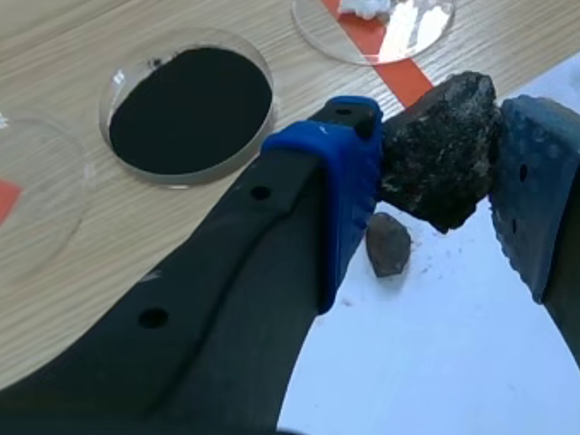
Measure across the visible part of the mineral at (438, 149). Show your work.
Real size ~ 2.4 cm
Edges: (384, 145), (496, 154)
Size in the image = sqrt((496 - 384)**2 + (154 - 145)**2) = 112 px
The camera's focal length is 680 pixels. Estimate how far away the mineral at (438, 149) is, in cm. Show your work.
Depth = focal length * real size / size in the image = 680 * 2.4 / 112 = 14.6 cm
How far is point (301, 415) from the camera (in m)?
0.259
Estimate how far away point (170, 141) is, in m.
0.322
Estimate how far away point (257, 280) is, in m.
0.090
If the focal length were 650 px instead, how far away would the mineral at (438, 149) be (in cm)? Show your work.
Depth = focal length * real size / size in the image = 650 * 2.4 / 112 = 13.9 cm
